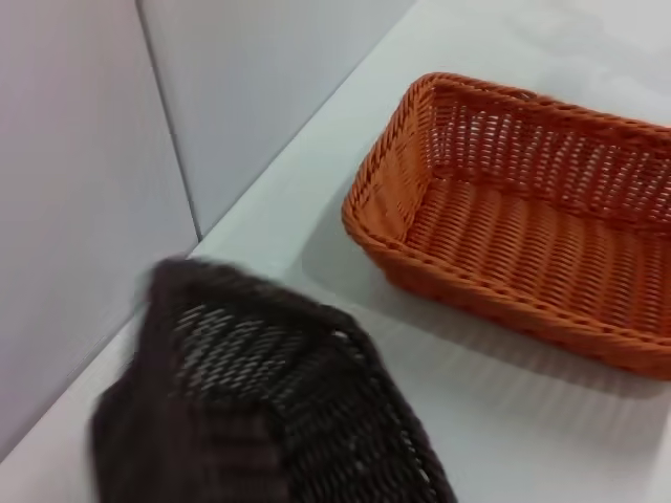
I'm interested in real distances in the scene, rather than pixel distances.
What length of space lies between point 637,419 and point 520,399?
0.078 m

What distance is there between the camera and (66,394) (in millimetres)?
473

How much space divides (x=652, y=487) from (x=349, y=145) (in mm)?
379

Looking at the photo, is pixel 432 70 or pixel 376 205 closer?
pixel 376 205

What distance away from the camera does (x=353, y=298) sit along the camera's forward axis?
0.516m

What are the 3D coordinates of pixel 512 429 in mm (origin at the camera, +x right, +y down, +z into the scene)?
(125, 120, 439)

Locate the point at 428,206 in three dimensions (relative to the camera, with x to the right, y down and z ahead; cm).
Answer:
(8.8, -4.2, 56.4)

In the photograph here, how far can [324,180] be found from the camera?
1.951 ft

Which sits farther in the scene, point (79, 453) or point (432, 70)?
point (432, 70)

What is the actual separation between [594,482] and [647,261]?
0.200 m

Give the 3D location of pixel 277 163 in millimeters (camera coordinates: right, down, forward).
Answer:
(-49, -86, 606)

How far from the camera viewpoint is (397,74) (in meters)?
0.682

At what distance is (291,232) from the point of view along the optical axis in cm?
56.0

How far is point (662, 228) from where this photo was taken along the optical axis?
1.776 feet

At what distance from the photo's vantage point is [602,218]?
0.554m

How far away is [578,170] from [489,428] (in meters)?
0.245

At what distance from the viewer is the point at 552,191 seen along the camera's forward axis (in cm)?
56.4

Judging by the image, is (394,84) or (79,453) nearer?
(79,453)

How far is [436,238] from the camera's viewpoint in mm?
540

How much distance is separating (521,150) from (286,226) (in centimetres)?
21.6

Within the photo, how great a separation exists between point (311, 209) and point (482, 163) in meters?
0.159
